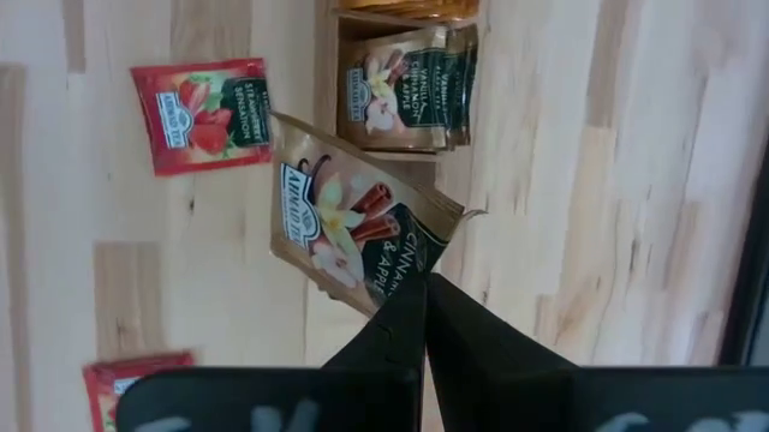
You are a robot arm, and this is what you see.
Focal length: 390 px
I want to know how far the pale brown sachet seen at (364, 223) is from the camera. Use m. About 0.112m
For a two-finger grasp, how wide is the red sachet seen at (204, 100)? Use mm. About 73mm
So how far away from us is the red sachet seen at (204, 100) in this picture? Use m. About 0.239m
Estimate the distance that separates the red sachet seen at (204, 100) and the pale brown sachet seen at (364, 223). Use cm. About 18.1cm
